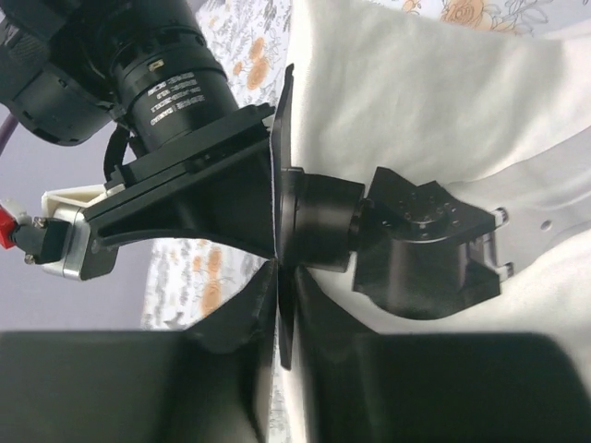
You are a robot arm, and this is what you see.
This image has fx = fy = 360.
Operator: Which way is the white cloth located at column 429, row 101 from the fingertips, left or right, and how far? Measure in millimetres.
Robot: right: 71mm
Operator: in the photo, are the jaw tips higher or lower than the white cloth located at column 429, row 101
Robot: lower
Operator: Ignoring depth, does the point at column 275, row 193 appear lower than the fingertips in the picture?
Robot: no
